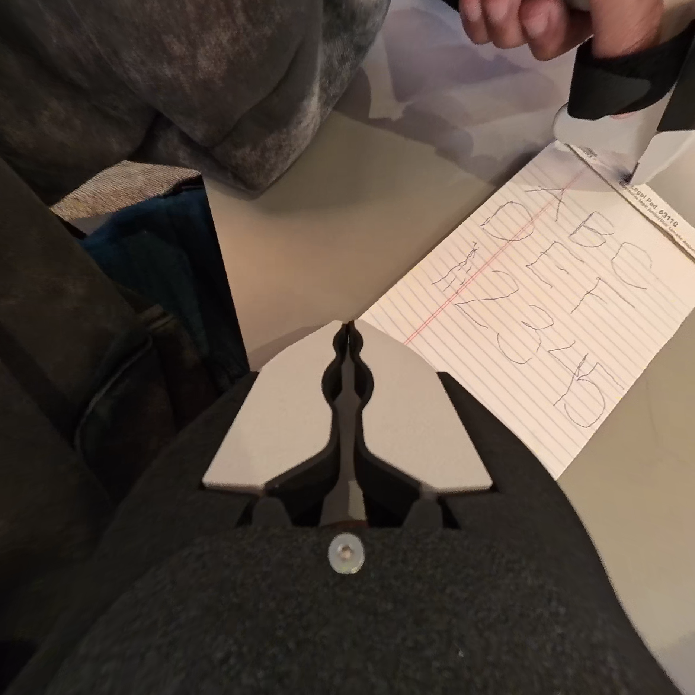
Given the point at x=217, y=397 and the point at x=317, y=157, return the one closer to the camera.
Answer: The point at x=317, y=157.
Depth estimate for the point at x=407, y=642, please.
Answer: 4.1 centimeters.
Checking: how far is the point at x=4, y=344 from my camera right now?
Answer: 14.0 centimeters.
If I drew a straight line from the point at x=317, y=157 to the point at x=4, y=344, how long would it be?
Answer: 18.2 centimeters.
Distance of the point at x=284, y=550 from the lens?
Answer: 5.0 centimeters.
